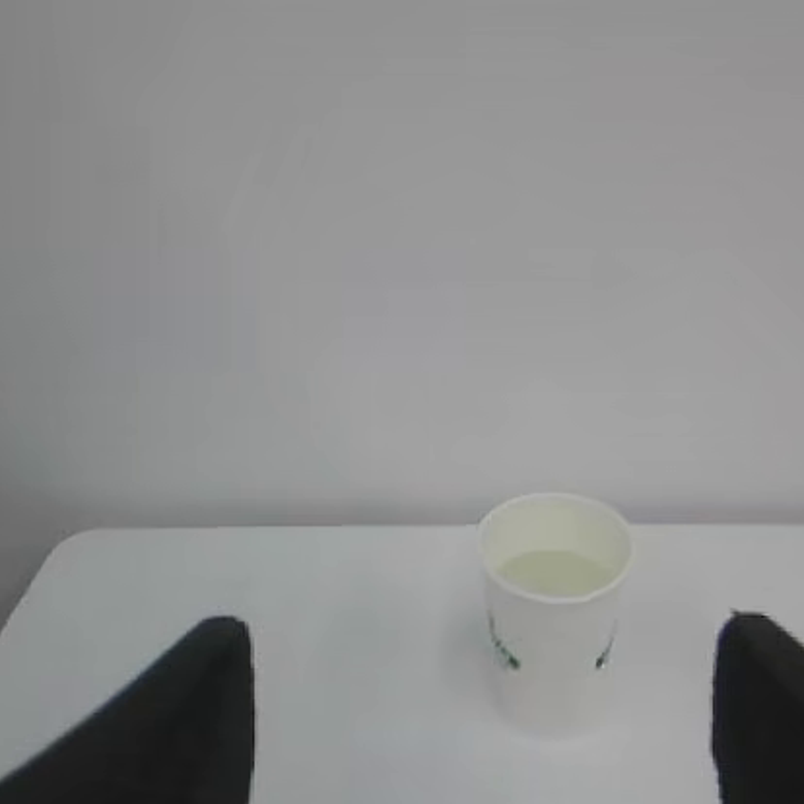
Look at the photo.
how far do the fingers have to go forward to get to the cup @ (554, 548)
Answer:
About 36.4 cm
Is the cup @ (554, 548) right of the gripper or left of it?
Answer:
Right
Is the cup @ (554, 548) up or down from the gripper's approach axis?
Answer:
Down
